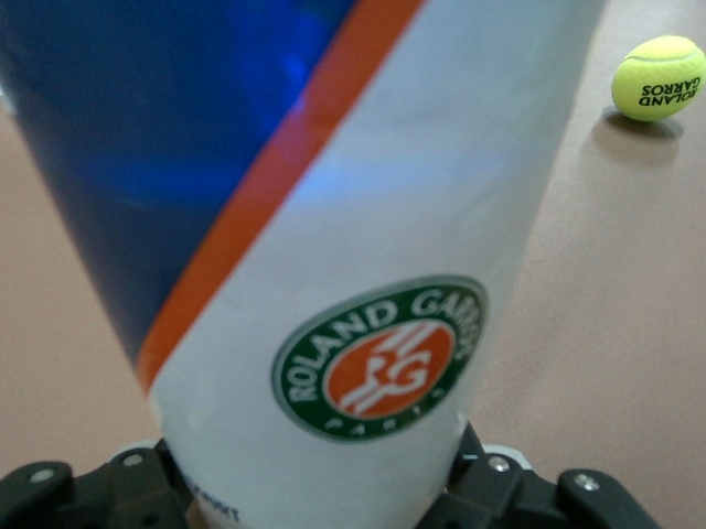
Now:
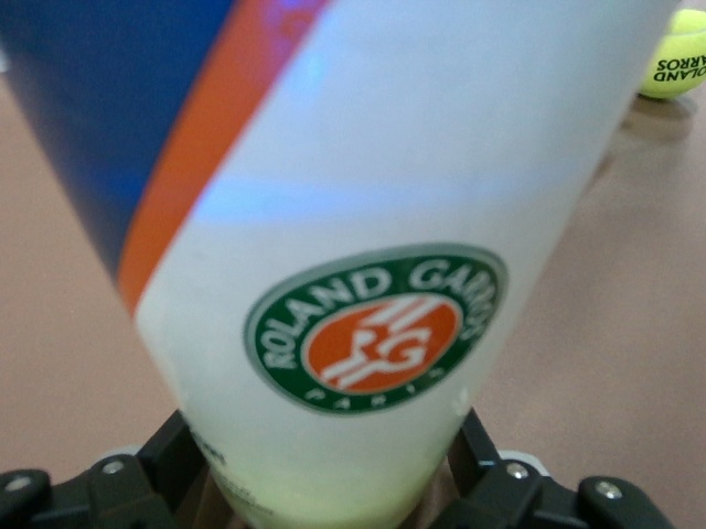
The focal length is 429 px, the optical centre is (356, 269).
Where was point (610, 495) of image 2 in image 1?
on the gripper
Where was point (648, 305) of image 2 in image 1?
[634, 334]
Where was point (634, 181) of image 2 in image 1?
[621, 206]
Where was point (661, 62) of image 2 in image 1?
[645, 87]
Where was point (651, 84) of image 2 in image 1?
[636, 108]
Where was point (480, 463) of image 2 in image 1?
on the gripper
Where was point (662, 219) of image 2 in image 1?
[649, 245]
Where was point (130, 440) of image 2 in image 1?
hidden
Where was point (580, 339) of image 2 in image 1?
[567, 371]
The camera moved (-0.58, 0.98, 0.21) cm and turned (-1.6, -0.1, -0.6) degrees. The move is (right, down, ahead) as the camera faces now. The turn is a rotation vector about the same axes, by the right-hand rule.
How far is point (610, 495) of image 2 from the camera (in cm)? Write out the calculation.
Same point in image 1: it moves with the camera, so can't triangulate
Estimated depth ≈ 9.7 cm
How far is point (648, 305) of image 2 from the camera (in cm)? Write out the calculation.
Same point in image 1: (634, 334)
Lens distortion: small
Without the rotation = (634, 334) rotated by (1.6, 0.1, 0.6) degrees = (633, 325)
Parallax in y = 325 - 305 = 20 px
Pixels from centre = 325 - 269 = 56 px
Depth = (focal length · move down - pixels from centre · move ahead) / parallax = (429 · 0.98 - 56 · 0.21) / 20 = (420.42 - 11.76) / 20 = 408.66 / 20 = 20.4 cm
